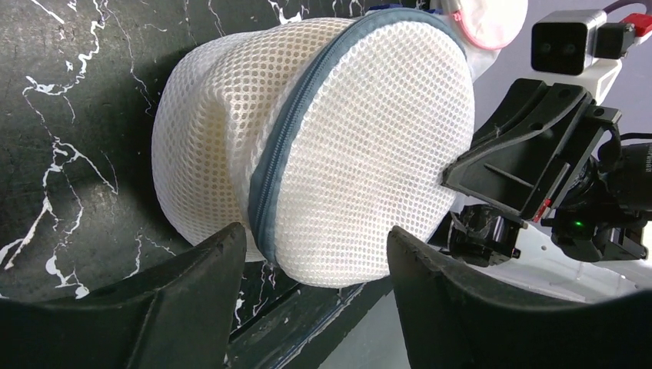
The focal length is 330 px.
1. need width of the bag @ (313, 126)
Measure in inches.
approx. 7.7 inches
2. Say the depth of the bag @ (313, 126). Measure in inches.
approx. 6.0 inches
